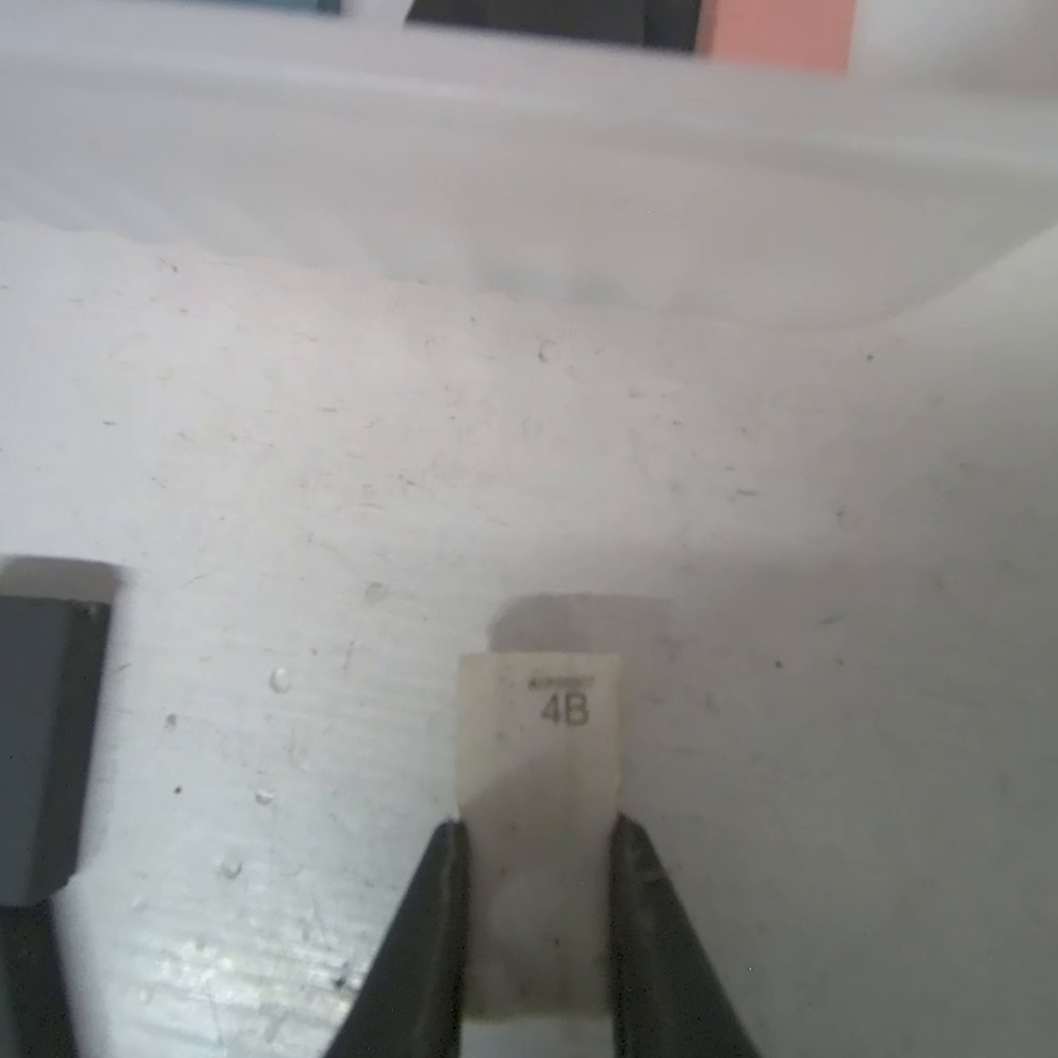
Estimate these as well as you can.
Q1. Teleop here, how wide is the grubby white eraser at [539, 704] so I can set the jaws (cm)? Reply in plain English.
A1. In reality, the grubby white eraser at [539, 704] is 2.0 centimeters wide.

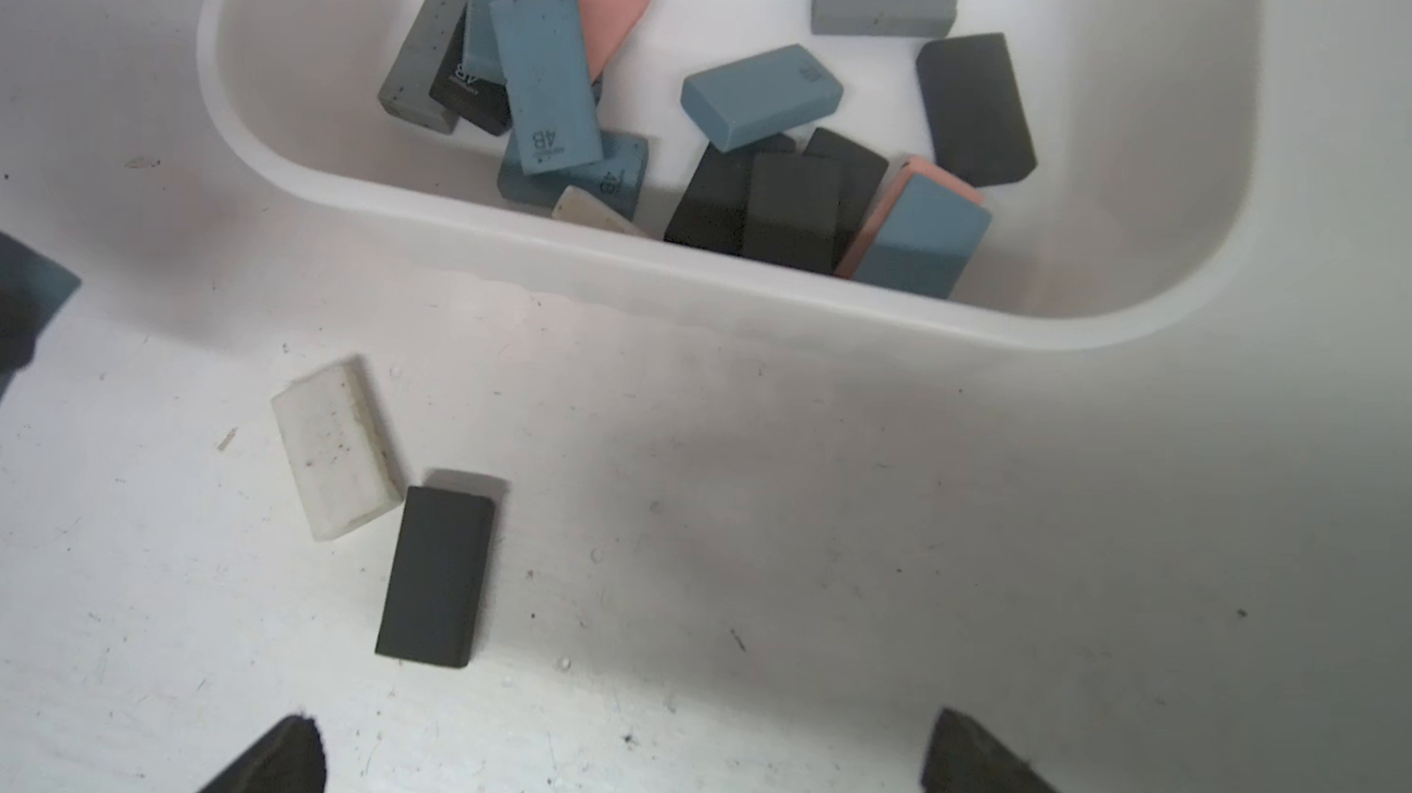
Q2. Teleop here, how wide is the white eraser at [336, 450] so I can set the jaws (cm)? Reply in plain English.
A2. In reality, the white eraser at [336, 450] is 2.7 centimeters wide.

